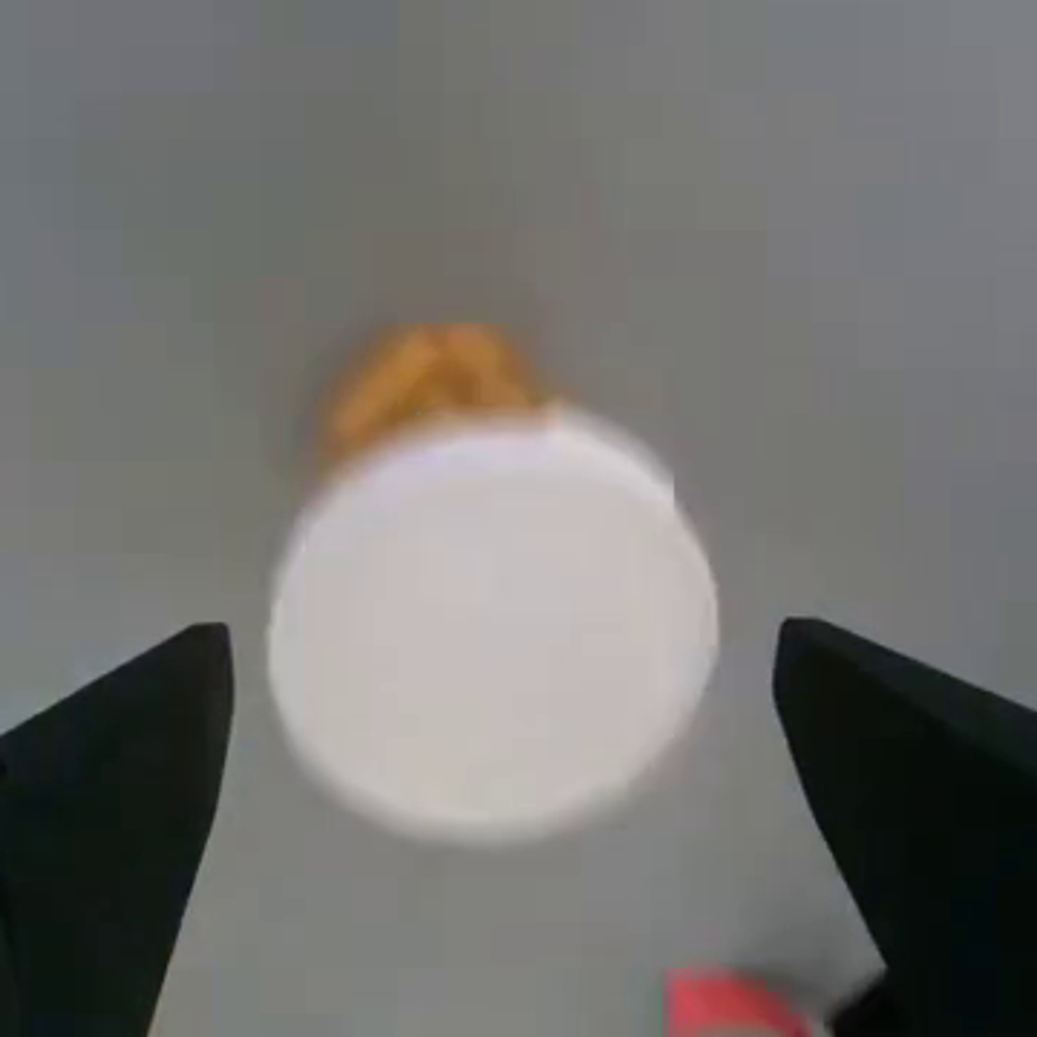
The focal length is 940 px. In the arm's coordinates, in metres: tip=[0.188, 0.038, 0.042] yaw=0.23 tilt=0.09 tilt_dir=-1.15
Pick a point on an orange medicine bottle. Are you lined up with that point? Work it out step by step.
Orange medicine bottle: pixel (491, 612)
Where the gripper would land: (528, 676)
Offset right in the image ≈ -0.005 m
Offset up in the image ≈ 0.013 m
Image right, in the arm's axes = (cos(yaw), sin(yaw)) = (cos(0.23), sin(0.23)) = (0.974, 0.228)
Image up, in the arm's axes = (-sin(yaw), cos(yaw)) = (-0.228, 0.974)
Move = offset right · image right + offset up · image up = -0.005 · (0.974, 0.228) + 0.013 · (-0.228, 0.974) = (-0.008, 0.012) m
Goal = tip + move = (0.188, 0.038) + (-0.008, 0.012) = (0.180, 0.050) m
Length of the move = √((-0.008)² + 0.012²) = 0.014 m
Lined up (within 0.02 m)? 0.014 < 0.02, so yes
